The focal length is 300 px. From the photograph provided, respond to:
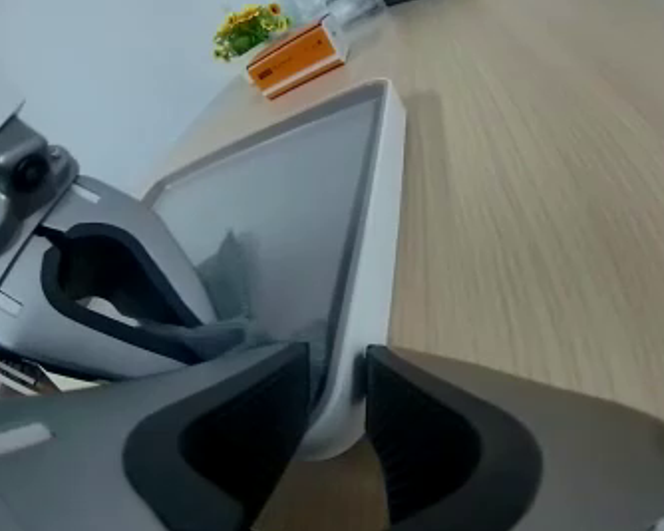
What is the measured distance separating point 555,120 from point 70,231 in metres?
0.266

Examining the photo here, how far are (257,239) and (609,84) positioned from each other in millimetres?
266

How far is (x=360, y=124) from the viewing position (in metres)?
0.223

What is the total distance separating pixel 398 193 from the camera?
0.175m

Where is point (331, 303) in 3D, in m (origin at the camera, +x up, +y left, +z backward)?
(-0.019, 0.001, -0.152)

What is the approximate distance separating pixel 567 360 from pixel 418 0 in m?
0.667

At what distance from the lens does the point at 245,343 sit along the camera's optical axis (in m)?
0.122

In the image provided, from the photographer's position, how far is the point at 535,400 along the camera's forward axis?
64 millimetres

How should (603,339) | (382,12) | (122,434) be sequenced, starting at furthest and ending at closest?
(382,12) → (603,339) → (122,434)

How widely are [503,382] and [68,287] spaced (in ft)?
0.600

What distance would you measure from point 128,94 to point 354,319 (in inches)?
55.99

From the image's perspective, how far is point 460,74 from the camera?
22.2 centimetres

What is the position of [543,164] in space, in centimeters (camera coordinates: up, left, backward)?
(5.1, -11.5, -13.4)

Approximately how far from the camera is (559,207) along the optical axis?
0.391ft

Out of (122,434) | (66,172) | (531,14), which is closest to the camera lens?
(122,434)

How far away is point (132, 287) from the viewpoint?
0.143m

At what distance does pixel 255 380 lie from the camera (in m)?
0.084

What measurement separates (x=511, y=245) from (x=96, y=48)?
1.545m

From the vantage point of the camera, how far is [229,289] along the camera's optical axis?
0.196m

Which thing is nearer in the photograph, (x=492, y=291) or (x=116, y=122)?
(x=492, y=291)

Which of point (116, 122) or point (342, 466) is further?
point (116, 122)

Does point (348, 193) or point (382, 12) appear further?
point (382, 12)

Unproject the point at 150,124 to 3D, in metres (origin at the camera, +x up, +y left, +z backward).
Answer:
(0.577, 0.800, -1.093)
